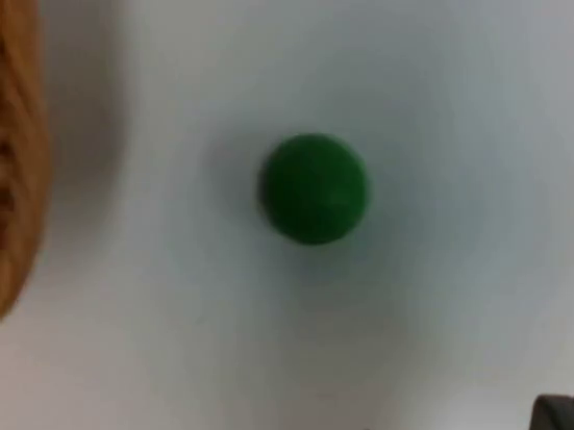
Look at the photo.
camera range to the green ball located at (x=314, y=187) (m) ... 0.23
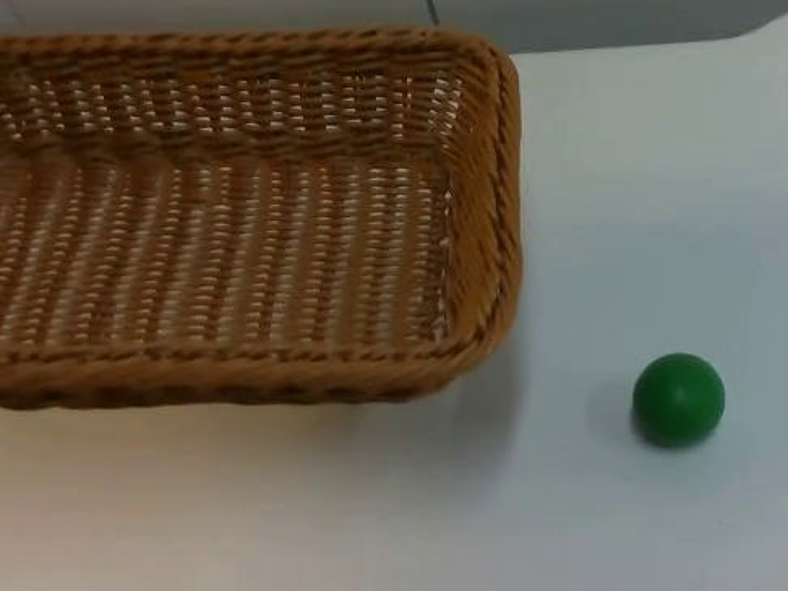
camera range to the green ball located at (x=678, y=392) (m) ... 0.45
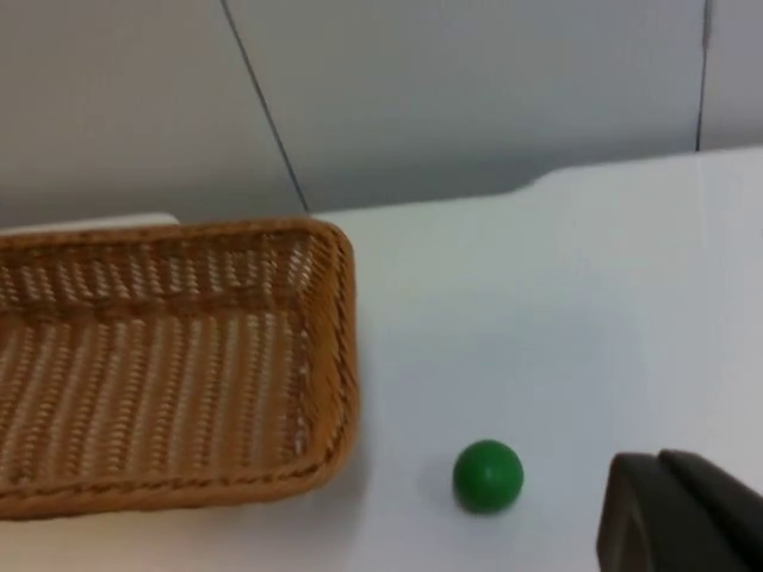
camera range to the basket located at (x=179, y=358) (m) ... 0.59
